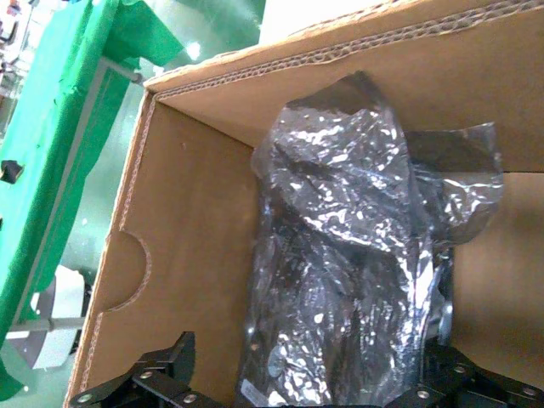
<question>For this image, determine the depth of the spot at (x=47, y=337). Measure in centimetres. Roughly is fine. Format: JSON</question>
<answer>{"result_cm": 177}</answer>
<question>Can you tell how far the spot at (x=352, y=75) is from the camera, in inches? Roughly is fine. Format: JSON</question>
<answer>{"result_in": 5}</answer>
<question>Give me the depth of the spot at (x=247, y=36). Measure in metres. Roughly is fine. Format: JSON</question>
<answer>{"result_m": 1.61}</answer>
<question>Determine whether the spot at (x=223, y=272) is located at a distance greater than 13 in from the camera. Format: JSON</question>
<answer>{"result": false}</answer>
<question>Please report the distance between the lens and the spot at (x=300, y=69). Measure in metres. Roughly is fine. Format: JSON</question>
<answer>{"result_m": 0.14}</answer>
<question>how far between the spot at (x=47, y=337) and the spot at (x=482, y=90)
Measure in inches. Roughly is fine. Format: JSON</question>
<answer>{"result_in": 87}</answer>
